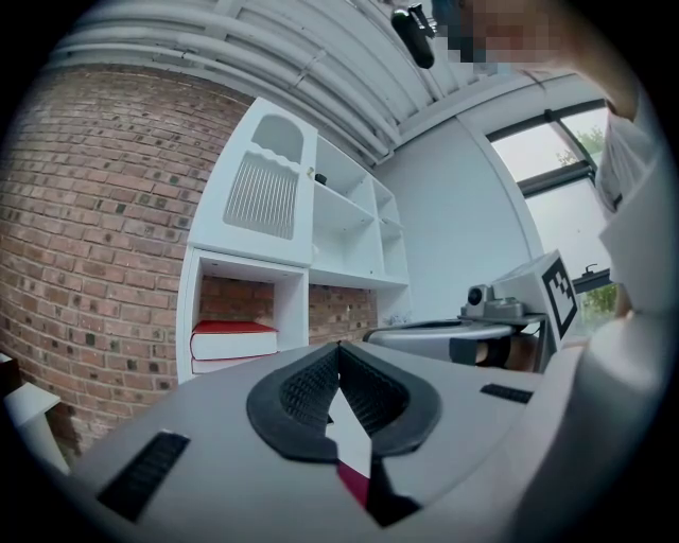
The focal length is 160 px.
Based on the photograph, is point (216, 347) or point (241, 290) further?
point (241, 290)

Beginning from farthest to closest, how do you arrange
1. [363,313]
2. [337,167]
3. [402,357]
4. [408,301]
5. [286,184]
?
1. [363,313]
2. [408,301]
3. [337,167]
4. [286,184]
5. [402,357]

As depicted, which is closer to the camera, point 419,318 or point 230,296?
point 230,296

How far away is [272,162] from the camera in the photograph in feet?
1.34

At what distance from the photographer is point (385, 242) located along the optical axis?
3.362 feet

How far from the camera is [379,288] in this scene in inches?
39.74

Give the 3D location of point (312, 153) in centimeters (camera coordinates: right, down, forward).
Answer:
(-10.0, -44.1, 52.8)

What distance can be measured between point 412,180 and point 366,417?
1.49 metres

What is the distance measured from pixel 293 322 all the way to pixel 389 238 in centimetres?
82.1

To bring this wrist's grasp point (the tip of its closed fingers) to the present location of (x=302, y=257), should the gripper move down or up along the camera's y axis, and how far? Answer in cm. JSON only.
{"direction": "up", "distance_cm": 8.5}

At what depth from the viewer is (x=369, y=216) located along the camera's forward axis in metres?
0.76

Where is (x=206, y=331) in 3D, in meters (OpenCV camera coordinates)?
(-0.244, 0.116, 0.235)

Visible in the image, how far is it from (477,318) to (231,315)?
672 millimetres

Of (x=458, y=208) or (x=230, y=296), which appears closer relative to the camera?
(x=230, y=296)

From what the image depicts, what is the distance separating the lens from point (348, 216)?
29.81 inches

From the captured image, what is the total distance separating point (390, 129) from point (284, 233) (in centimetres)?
138.4

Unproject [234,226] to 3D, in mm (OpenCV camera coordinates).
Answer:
(-229, -94, 313)

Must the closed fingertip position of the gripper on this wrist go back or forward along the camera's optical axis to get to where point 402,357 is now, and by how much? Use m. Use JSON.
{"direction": "back", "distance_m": 0.033}

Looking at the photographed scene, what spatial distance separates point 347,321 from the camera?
0.91m

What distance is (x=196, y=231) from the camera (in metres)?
0.26

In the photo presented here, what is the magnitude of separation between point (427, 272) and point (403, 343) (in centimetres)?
92.2

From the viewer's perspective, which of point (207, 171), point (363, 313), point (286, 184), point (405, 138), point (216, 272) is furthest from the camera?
point (405, 138)

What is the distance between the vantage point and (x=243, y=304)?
557mm

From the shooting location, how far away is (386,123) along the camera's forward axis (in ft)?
3.29

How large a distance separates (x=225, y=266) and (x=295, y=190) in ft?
0.97

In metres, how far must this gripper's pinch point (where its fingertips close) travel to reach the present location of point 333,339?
0.77

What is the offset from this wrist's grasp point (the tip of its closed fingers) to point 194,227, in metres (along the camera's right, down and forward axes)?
(-0.298, -0.137, 0.143)
